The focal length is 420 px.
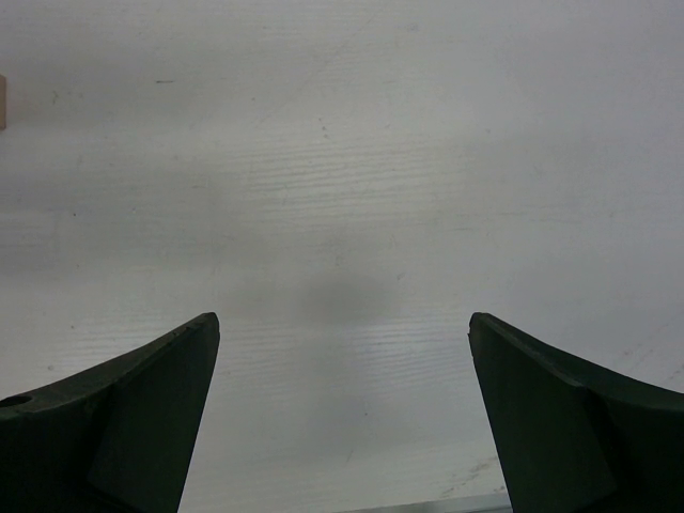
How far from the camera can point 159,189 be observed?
9.42 inches

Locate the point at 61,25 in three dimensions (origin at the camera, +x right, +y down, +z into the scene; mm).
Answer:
(-161, -133, 232)

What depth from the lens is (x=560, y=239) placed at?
256mm

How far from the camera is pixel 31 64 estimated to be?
232 millimetres

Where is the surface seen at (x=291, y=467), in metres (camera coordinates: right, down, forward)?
(-0.036, 0.123, 0.251)

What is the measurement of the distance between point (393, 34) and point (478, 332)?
0.618ft

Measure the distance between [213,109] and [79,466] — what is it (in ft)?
0.691

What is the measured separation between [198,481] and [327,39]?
0.271 m

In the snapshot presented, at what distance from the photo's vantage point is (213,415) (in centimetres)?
24.7

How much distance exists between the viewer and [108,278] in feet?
0.786

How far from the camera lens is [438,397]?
25.5 centimetres

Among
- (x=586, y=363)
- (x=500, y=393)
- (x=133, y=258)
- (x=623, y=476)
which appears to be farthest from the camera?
(x=133, y=258)

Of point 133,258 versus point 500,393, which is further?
point 133,258

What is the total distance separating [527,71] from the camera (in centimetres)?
25.0

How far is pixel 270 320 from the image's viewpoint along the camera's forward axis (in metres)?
0.247

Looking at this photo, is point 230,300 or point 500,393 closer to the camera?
point 500,393

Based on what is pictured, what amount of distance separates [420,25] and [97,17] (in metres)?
0.183

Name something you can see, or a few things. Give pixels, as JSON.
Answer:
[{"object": "tan block", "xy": [3, 104]}]
